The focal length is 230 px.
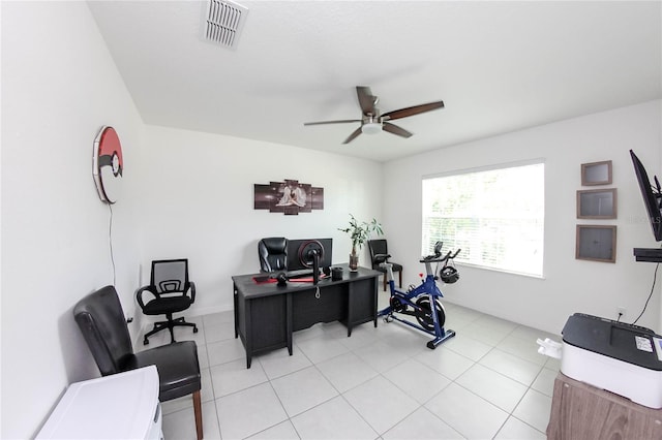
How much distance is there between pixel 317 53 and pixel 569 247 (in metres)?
3.55

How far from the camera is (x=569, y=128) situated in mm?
2752

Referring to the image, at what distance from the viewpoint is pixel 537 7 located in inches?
51.6

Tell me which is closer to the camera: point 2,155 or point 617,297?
point 2,155

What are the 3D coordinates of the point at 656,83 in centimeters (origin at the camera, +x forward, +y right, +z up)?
(200, 284, 120)

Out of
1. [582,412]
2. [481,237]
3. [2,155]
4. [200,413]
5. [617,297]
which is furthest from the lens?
[481,237]

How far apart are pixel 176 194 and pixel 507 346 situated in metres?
4.54

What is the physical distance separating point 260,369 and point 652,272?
4.00 meters

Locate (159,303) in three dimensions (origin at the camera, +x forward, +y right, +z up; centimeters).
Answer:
(253, -189, -92)

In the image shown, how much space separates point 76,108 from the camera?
1.22 meters

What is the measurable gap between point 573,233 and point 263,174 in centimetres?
424

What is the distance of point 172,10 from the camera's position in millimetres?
1358

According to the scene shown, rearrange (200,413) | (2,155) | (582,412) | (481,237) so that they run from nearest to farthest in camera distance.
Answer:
(2,155), (582,412), (200,413), (481,237)

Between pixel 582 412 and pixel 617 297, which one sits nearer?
pixel 582 412

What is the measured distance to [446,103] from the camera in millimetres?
2418

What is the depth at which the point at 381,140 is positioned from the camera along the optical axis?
3.67 metres

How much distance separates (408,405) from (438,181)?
3.50 m

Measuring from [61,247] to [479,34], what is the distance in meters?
2.65

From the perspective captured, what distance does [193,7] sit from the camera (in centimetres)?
134

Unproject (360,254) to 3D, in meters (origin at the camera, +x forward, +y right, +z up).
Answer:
(4.84, 0.62, -0.73)

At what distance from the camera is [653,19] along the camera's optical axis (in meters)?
1.37

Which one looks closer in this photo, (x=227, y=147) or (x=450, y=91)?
(x=450, y=91)

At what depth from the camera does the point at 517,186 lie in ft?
10.6
